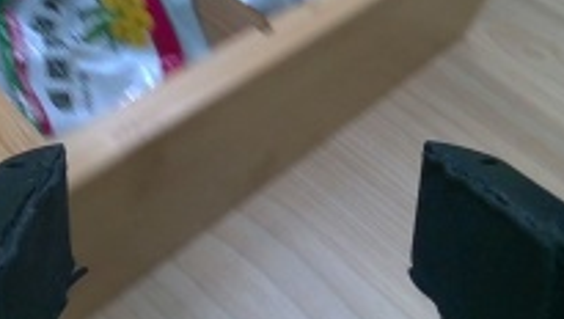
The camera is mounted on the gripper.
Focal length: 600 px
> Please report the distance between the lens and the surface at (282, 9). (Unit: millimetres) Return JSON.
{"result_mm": 186}
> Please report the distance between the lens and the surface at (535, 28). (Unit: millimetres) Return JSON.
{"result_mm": 315}
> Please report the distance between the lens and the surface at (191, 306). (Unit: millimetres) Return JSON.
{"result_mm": 189}
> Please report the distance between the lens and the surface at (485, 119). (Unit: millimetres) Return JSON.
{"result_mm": 267}
